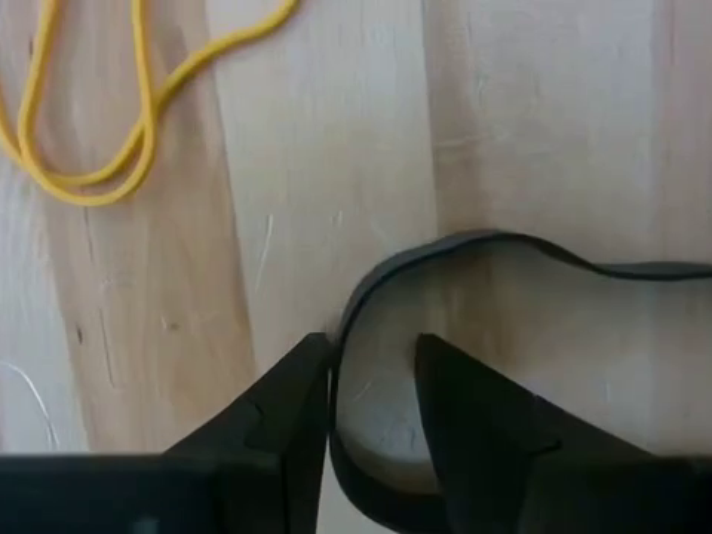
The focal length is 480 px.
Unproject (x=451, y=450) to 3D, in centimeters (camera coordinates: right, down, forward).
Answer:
(1.7, 3.2, 8.4)

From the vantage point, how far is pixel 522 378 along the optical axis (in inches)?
4.37

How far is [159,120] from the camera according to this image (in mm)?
99

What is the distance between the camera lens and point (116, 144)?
100 mm

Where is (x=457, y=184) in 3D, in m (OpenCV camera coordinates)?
(0.021, -0.017, 0.103)

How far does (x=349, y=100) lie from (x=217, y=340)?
60mm

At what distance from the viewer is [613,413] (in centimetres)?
11.3

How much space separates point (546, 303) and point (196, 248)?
0.256ft

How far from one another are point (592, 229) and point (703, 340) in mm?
37

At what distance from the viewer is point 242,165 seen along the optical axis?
101 mm

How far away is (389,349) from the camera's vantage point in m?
0.109

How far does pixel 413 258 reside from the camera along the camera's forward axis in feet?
0.341

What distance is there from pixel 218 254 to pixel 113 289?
26 mm

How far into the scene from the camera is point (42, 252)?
103 mm

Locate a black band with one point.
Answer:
(487, 238)
